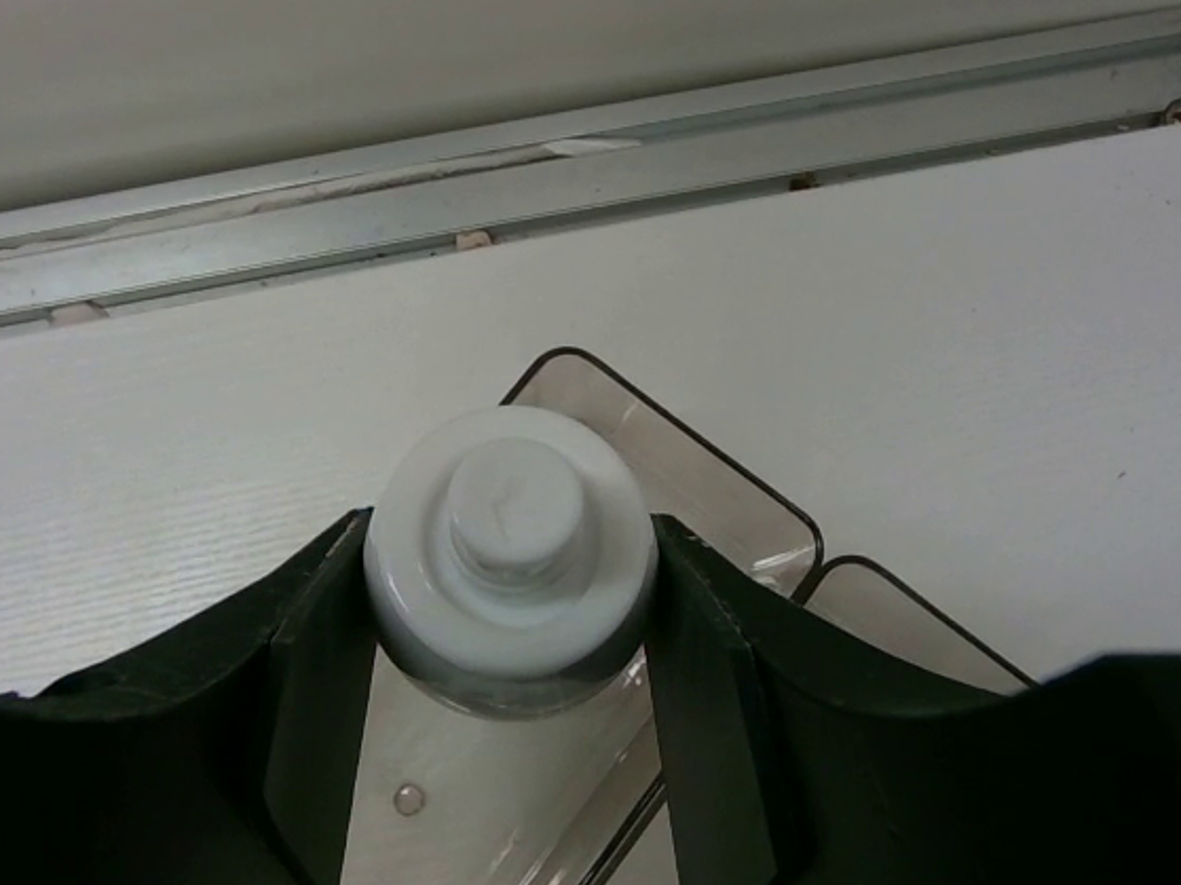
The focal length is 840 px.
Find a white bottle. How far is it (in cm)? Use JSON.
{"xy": [508, 543], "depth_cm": 10.4}
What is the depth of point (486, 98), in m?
0.287
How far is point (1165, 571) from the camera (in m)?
0.236
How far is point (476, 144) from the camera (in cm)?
29.5
